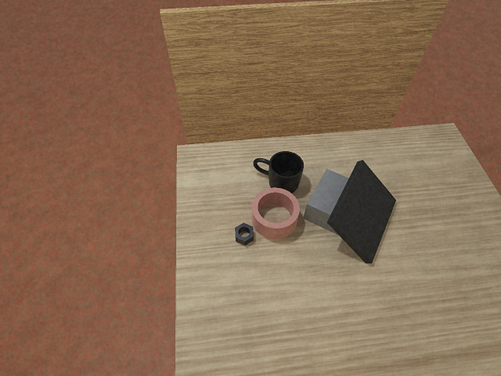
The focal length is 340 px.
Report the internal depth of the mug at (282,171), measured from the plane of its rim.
Around 0.060 m.

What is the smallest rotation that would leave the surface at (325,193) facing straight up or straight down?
Around 0 degrees.

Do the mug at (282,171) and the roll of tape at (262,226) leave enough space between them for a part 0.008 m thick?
Yes.

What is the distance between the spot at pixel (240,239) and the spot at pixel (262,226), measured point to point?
Around 0.053 m.

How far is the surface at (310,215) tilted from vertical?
Around 0 degrees.

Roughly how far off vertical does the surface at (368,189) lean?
Around 51 degrees.

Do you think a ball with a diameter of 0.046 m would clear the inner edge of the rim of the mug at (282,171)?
Yes.

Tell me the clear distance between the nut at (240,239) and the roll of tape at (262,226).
Around 0.007 m.

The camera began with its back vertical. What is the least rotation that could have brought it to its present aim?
Around 55 degrees.

